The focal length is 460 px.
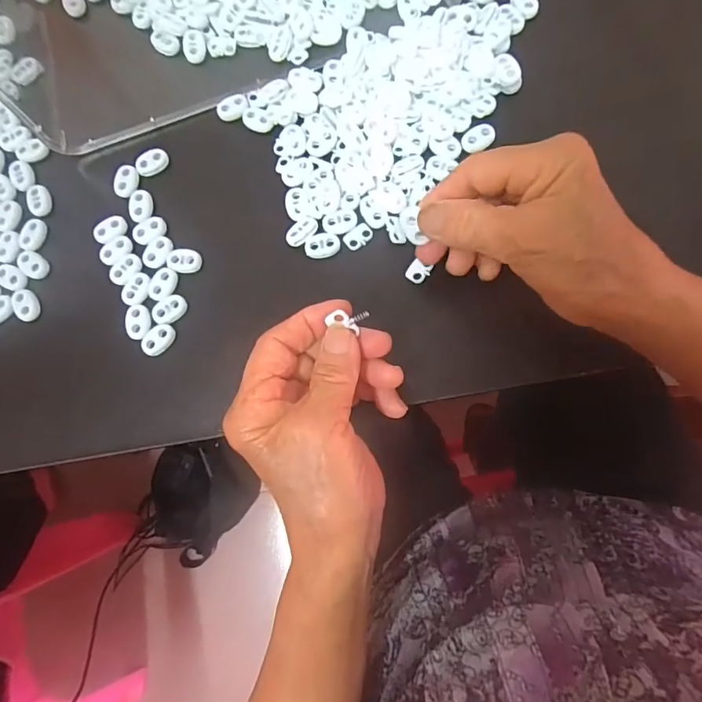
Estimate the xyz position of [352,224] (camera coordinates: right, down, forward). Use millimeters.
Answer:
(1, -82, 296)

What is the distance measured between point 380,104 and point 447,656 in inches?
12.97

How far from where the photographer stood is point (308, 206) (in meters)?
0.30

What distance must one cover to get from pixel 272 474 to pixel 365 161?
0.20m

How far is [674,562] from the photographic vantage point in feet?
0.96

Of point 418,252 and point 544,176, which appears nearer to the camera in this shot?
point 544,176

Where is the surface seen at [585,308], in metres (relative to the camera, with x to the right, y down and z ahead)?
(0.107, -0.020, 0.209)

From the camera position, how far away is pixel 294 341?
0.757 ft

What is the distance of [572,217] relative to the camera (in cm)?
19.7

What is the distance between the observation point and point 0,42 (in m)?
0.35

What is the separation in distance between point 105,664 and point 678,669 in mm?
993

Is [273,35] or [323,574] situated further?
[273,35]

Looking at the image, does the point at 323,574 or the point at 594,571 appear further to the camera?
the point at 594,571

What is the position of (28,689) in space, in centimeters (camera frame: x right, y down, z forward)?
(-49.0, 51.5, 69.9)

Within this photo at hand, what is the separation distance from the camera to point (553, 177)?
0.20 metres

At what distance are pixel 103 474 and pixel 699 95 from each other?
1.27 m

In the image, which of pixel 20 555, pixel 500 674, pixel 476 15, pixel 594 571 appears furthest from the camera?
pixel 20 555

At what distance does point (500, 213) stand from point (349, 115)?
148 millimetres

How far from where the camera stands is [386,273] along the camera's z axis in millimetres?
292

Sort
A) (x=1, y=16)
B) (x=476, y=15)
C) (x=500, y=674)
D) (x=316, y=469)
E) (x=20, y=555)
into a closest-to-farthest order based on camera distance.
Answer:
(x=316, y=469) < (x=500, y=674) < (x=476, y=15) < (x=1, y=16) < (x=20, y=555)

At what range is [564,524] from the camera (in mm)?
322

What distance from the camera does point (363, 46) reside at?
309 millimetres

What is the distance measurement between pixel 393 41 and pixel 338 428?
263 mm
